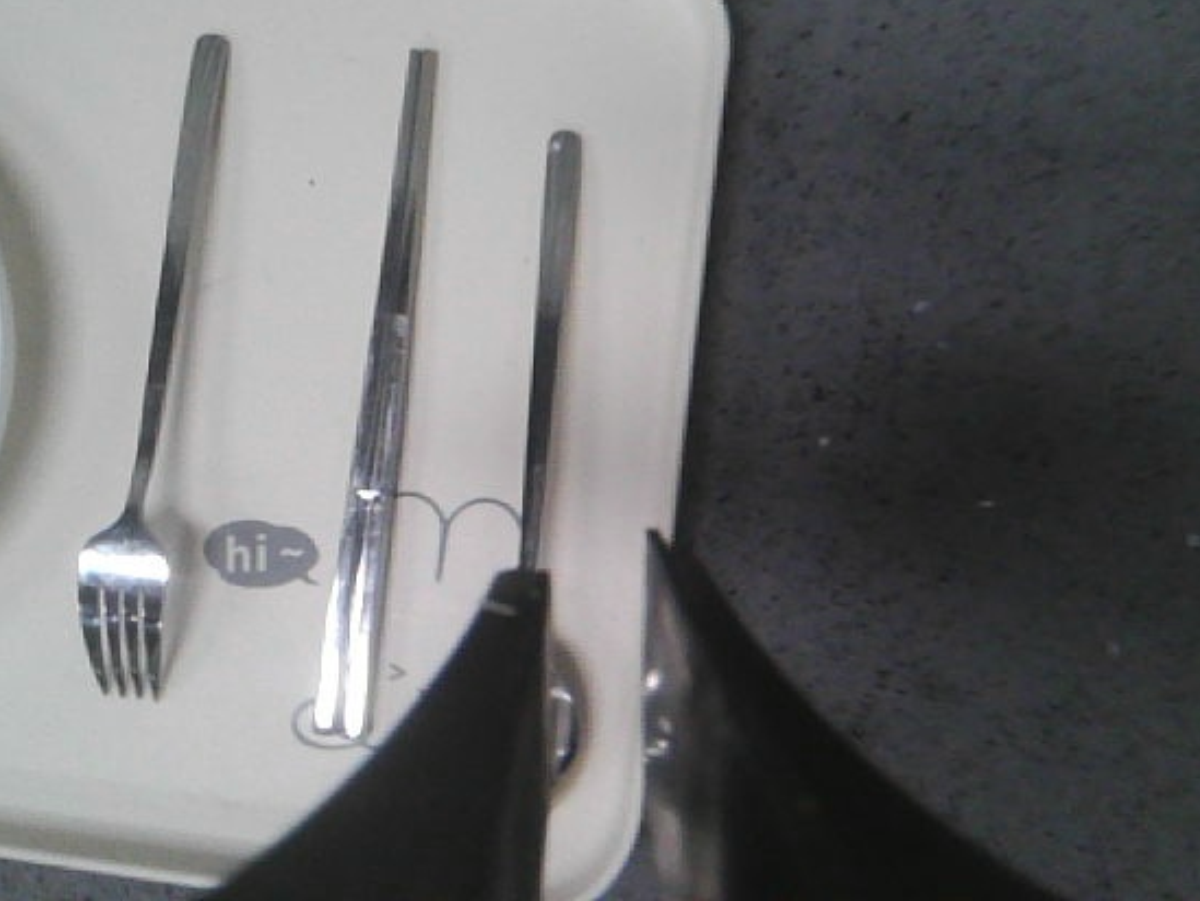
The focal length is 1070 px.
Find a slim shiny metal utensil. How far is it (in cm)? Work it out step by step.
Location: (342, 709)
Opposite edges: (339, 734), (422, 50)
Apparent span = √((422 - 339)² + (734 - 50)²) = 689 px
True span ≈ 19.0 cm
Depth = focal length × true span / apparent span = 1070 × 19.0 / 689 = 29.5 cm
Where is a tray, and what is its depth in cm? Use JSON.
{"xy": [51, 5], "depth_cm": 31.4}
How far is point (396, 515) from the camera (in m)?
0.296
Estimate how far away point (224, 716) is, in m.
0.295
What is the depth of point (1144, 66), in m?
0.293
